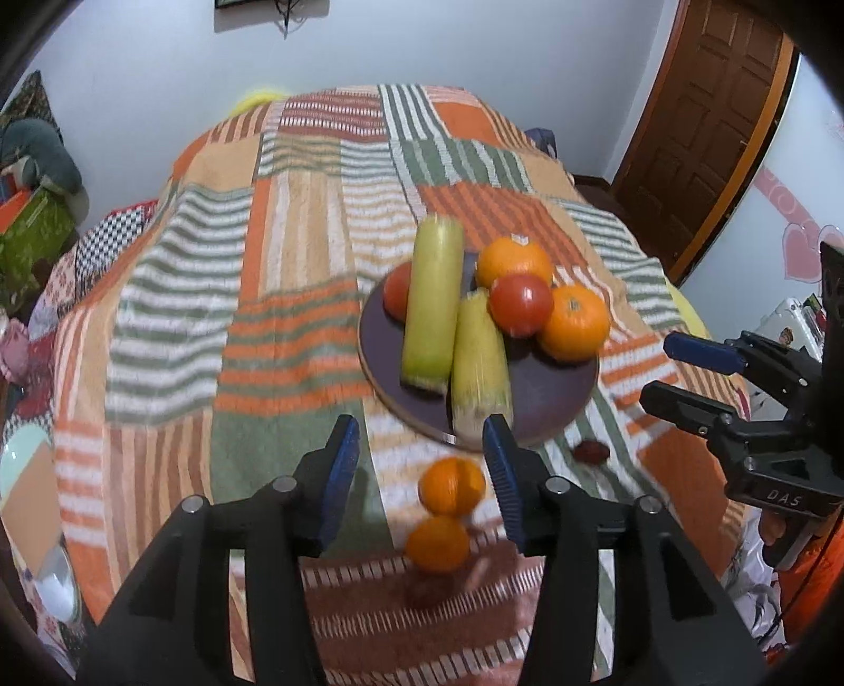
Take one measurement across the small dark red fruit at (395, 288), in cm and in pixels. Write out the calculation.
Physical size ≈ 4.0 cm
Endpoints: (392, 317), (399, 264)
Apparent size = √((399 - 392)² + (317 - 264)²) = 53 px
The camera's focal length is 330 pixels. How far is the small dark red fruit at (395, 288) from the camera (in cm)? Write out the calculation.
Depth = focal length · physical size / apparent size = 330 · 4.0 / 53 = 24.9 cm
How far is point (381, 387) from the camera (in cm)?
20.8
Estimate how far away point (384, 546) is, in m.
0.158
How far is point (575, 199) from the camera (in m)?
0.485
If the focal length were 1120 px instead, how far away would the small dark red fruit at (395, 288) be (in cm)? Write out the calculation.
Depth = focal length · physical size / apparent size = 1120 · 4.0 / 53 = 84.5 cm
